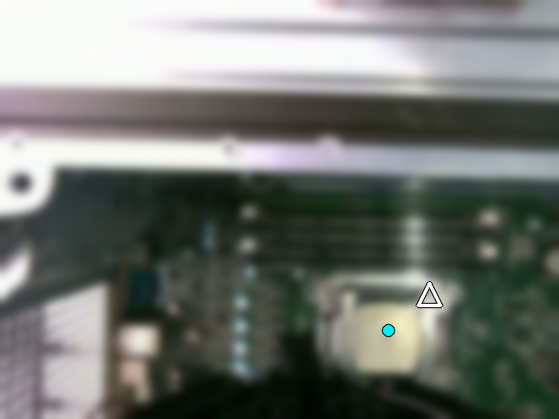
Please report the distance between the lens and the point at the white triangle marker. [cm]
21.9
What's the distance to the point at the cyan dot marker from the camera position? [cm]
21.7
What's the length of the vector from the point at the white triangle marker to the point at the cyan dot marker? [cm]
3.4
